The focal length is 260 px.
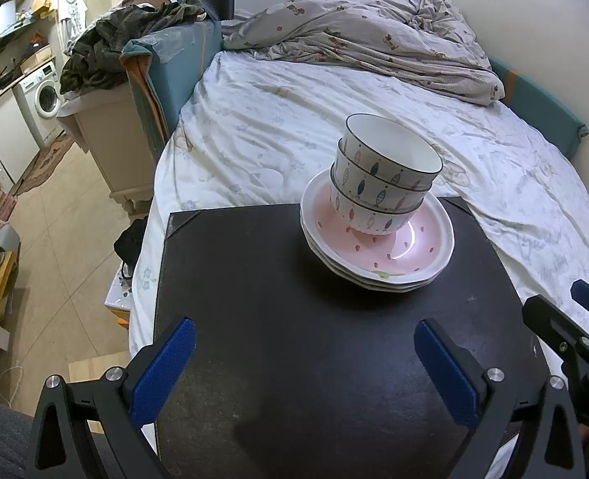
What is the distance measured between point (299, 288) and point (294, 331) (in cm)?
4.9

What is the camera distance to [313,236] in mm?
268

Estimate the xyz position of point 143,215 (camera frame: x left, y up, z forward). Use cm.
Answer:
(63.3, 10.4, 94.4)

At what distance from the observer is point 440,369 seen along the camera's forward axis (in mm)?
74

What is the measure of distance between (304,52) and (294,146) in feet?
2.373

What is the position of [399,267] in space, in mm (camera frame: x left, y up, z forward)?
(-119, -32, 276)

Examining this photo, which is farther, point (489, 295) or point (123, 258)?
point (123, 258)

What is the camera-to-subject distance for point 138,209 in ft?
3.084

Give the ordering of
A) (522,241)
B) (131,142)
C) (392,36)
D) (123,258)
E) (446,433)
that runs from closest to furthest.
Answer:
(446,433), (522,241), (123,258), (131,142), (392,36)

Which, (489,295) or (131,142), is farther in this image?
(131,142)

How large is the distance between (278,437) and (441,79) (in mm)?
1133

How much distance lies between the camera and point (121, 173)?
74.5 centimetres

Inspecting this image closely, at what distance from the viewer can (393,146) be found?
23.6cm

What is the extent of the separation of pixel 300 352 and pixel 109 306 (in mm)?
579

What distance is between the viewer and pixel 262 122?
1.593 ft

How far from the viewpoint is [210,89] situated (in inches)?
22.42

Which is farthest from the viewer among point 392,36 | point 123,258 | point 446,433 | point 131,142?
point 392,36

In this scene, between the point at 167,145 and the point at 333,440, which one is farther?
the point at 167,145

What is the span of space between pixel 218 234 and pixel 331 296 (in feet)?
0.521

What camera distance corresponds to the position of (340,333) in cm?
24.8

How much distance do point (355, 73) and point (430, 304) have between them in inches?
33.43

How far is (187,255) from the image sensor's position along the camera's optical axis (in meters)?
0.297

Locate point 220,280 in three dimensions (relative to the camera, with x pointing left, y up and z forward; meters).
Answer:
(0.084, -0.046, 0.279)
